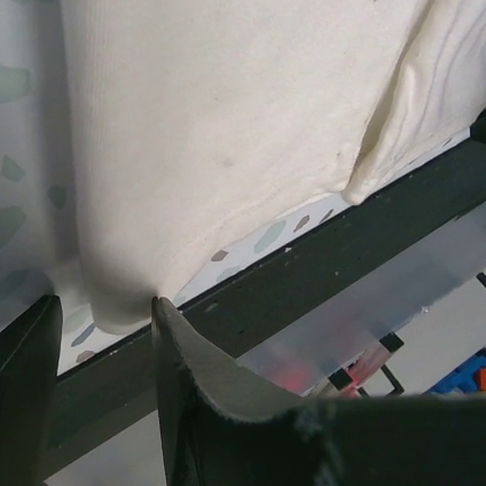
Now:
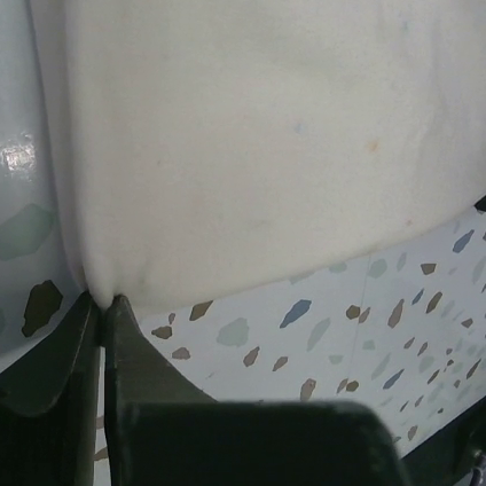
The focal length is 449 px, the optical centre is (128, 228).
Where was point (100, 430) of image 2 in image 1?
on the gripper
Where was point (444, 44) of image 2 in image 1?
out of view
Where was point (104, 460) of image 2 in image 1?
on the gripper
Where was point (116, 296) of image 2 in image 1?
on the gripper
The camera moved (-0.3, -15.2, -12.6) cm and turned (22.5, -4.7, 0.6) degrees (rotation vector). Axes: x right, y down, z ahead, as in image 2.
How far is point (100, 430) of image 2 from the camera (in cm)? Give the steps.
Same point in image 1: it moves with the camera, so can't triangulate
Depth ≈ 4.3 cm
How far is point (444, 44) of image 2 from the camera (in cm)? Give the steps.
Same point in image 1: out of view, so can't triangulate
Depth ≈ 17.9 cm
